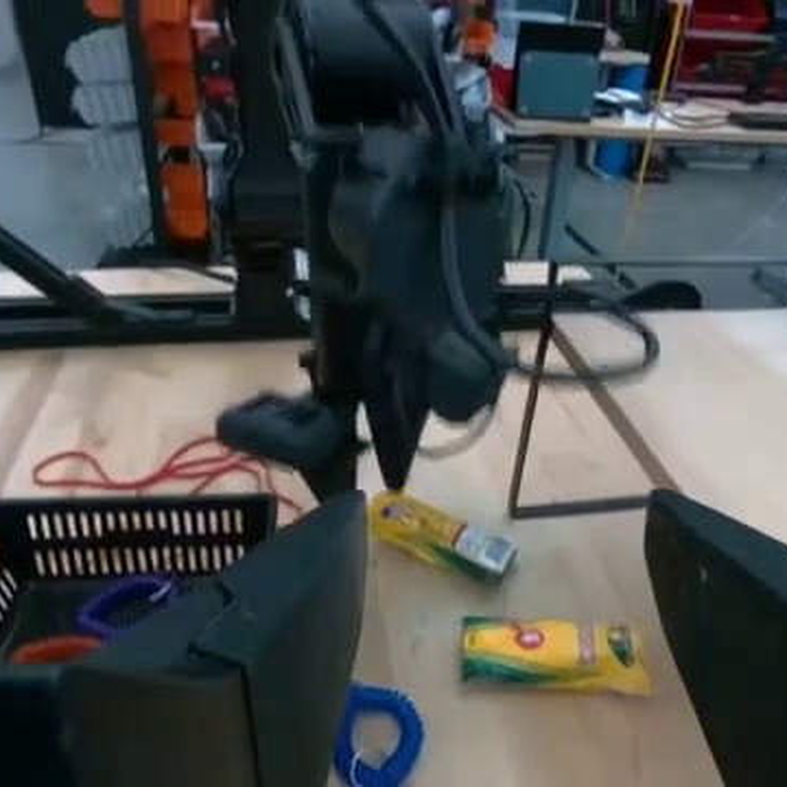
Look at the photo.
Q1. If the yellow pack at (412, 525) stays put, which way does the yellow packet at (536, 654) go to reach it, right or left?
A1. Left.

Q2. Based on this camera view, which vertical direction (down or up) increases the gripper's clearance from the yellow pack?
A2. Up.

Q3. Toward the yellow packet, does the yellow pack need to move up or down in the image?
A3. Down.

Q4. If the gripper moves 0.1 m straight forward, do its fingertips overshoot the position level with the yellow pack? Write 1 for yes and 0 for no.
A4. 0

